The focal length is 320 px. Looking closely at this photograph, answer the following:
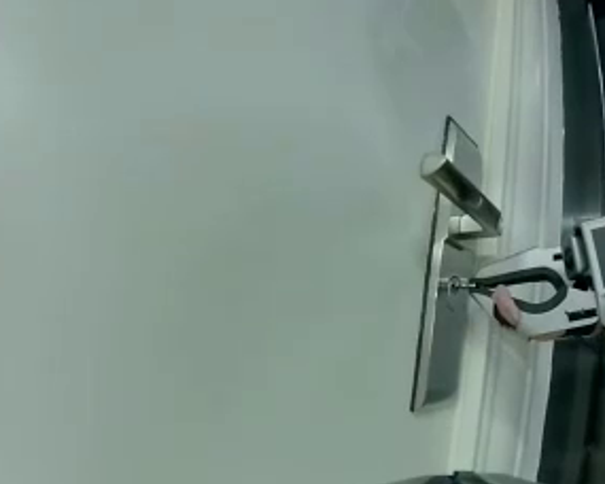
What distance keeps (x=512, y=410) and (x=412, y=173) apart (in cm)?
31.7

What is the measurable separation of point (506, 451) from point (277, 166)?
0.41 meters

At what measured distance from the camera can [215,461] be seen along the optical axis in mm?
182

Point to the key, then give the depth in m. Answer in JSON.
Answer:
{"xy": [448, 283], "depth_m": 0.305}

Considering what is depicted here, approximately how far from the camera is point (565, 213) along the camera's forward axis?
51.6cm

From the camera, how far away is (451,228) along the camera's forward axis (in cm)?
31.3

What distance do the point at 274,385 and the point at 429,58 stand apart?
368mm

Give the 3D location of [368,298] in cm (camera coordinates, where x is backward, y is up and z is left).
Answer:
(-26.4, -4.6, -5.3)

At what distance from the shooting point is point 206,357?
0.637 ft

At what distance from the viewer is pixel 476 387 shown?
29.6 centimetres

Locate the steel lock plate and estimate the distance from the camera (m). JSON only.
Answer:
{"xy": [429, 357], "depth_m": 0.282}

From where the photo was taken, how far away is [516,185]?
365 mm

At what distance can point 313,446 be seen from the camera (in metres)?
0.22

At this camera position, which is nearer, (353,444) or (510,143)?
(353,444)

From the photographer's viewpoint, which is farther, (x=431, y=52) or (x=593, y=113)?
(x=593, y=113)

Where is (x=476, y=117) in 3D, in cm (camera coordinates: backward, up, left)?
(-38.4, 17.7, -21.2)

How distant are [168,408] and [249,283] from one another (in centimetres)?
8.8

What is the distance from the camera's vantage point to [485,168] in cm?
37.6

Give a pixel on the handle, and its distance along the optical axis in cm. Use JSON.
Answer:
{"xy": [461, 183], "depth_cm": 23.4}

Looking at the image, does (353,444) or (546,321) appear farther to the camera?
(353,444)
